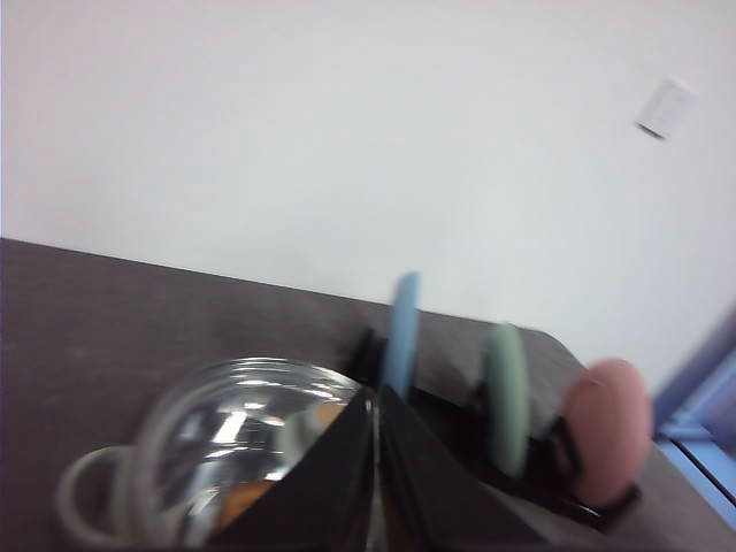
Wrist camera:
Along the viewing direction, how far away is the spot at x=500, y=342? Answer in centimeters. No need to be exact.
~66 cm
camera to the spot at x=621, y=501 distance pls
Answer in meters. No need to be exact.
~0.69 m
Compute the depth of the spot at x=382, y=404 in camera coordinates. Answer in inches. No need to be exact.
~4 in
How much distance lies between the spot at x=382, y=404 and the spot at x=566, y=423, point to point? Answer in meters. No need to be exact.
~0.74 m
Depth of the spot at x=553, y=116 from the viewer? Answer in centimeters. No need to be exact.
~89 cm
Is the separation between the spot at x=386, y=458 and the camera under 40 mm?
no
